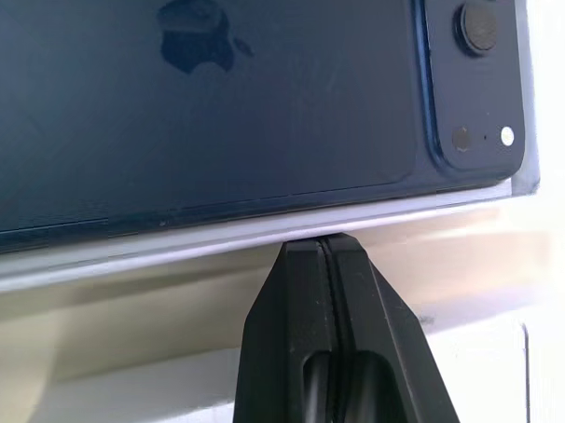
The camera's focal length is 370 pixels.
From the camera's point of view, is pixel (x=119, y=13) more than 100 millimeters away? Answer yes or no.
No
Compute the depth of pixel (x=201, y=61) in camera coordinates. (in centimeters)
7.8 centimeters
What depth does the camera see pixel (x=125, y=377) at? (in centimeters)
9.4 centimeters
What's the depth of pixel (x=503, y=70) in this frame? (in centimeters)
10.8 centimeters
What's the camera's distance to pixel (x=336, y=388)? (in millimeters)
62 millimeters
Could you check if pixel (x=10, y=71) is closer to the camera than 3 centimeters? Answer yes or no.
No
